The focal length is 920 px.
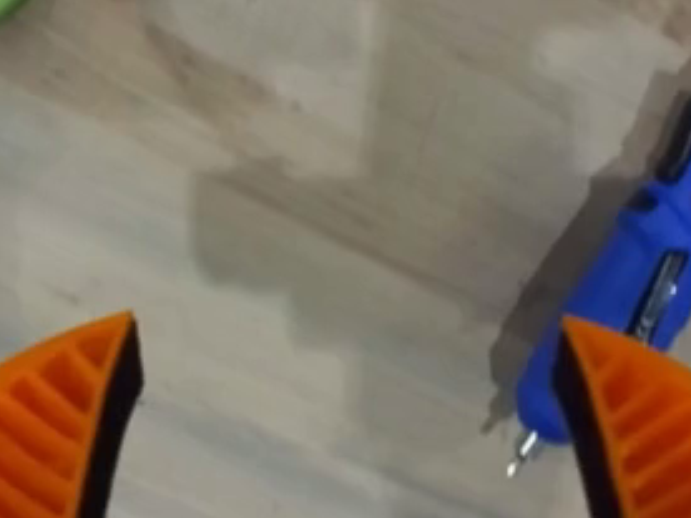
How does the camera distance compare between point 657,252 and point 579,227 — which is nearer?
point 657,252

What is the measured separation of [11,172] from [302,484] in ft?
0.618

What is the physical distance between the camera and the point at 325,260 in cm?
39.2

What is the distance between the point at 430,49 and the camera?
0.370 metres

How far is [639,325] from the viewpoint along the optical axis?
361 millimetres

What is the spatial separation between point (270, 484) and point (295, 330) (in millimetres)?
77

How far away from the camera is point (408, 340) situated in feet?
1.327

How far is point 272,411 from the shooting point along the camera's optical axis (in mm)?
411

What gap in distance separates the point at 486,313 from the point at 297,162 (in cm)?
10.5

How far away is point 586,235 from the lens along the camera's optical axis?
39.4 cm

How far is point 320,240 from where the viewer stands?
389 mm

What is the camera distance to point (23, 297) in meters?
0.390

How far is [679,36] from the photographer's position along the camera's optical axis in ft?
1.224

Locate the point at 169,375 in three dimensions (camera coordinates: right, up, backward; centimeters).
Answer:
(-7.8, -5.2, -40.4)

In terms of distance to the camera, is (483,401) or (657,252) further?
(483,401)

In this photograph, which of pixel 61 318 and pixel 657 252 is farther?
pixel 61 318

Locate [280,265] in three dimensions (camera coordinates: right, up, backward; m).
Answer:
(-0.028, -0.003, -0.392)

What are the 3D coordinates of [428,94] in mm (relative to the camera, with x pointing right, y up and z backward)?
(33, 66, -375)

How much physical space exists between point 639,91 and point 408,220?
106mm

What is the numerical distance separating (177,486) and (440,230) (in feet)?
0.556

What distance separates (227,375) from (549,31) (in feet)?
0.646
